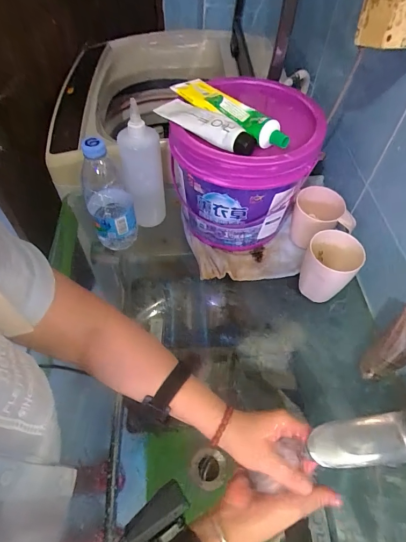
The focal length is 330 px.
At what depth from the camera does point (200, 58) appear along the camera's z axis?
105.9cm

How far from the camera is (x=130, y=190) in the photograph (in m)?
0.558

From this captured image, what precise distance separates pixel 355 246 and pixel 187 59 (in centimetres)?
87.4

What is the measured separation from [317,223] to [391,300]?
0.524ft

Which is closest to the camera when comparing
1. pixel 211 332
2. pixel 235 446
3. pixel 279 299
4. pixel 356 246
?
pixel 235 446

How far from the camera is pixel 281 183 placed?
46.7 centimetres

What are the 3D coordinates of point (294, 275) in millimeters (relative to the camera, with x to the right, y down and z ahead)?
(157, 7, 572)

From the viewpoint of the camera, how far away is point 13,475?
27.0cm

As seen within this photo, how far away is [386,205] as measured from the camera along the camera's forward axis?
1.725ft

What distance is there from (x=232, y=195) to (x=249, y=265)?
147 mm

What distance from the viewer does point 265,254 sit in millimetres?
609

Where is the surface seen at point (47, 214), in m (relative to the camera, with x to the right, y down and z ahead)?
(-0.452, -0.165, 0.975)

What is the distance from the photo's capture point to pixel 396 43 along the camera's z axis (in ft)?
1.217

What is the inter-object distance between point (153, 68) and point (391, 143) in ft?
2.818

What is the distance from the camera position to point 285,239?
61.3 centimetres

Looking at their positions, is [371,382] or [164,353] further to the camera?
[371,382]

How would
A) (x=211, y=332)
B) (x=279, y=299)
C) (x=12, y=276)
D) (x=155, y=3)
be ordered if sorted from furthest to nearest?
(x=155, y=3)
(x=211, y=332)
(x=279, y=299)
(x=12, y=276)

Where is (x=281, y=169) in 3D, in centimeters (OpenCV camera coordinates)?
(10.3, -13.4, 43.9)

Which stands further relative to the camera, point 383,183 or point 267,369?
point 267,369

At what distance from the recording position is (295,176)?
1.557ft

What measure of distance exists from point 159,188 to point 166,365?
29.4cm

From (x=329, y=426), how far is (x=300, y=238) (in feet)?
1.049

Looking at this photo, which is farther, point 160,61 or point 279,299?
point 160,61
